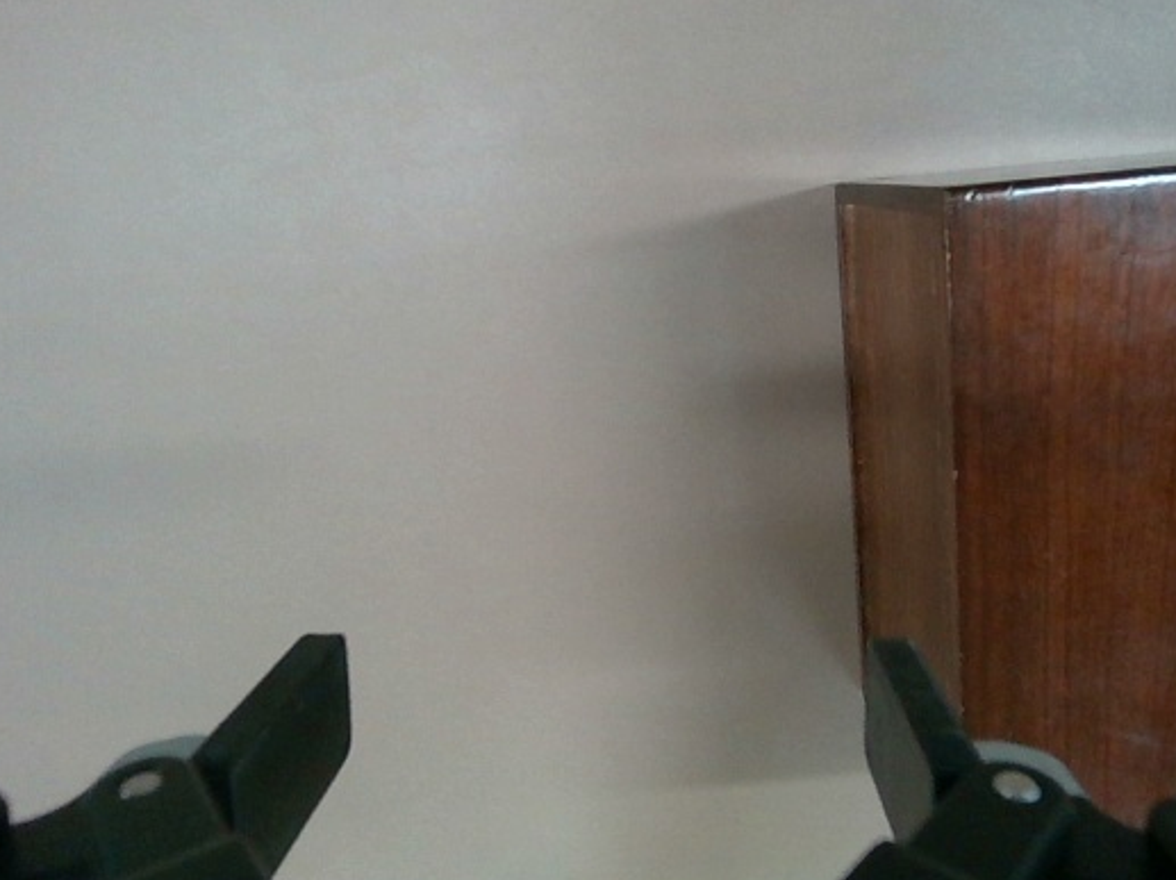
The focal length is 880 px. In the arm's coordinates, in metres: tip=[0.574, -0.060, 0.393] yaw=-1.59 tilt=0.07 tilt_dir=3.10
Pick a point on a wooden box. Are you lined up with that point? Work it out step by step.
Wooden box: pixel (1117, 374)
Spot straight below the gripper: (647, 351)
Error right in the image ≈ 0.190 m
Error up in the image ≈ 0.021 m, ignoring height (the point only appears below the landing spot because of the viewpoint)
Image right, in the arm's axes = (cos(yaw), sin(yaw)) = (cos(-1.59), sin(-1.59)) = (-0.019, -1.000)
Image up, in the arm's axes = (-sin(yaw), cos(yaw)) = (1.000, -0.019)
Move = error right × image right + error up × image up = 0.190 × (-0.019, -1.000) + 0.021 × (1.000, -0.019) = (0.017, -0.190) m
Goal = tip + move = (0.574, -0.060) + (0.017, -0.190) = (0.591, -0.250) m
Length of the move = √(0.017² + (-0.190)²) = 0.191 m
Lined up (within 0.02 m)? 0.191 ≥ 0.02, so no
